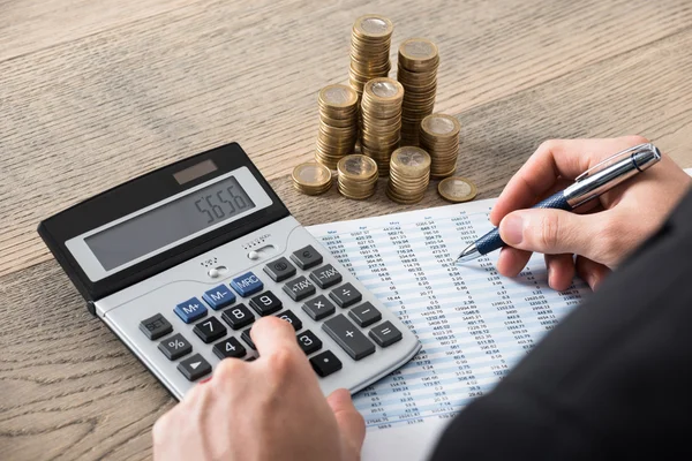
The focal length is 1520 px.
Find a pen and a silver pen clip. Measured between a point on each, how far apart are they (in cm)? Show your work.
Pen: pixel (579, 191), depth ≈ 82.5 cm
Silver pen clip: pixel (614, 160), depth ≈ 83.5 cm
Difference in the image plane ≈ 2.7 cm
Depth difference = 83.5 − 82.5 = 1.0 cm
Distance = √(difference in the image plane² + depth difference²) = √(2.7² + 1.0²) = 2.9 cm
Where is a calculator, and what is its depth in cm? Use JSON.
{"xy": [218, 274], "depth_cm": 80.6}
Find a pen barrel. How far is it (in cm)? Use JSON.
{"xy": [497, 240], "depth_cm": 83.9}
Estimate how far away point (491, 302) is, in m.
0.822
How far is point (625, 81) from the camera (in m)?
0.985
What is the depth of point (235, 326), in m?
0.775
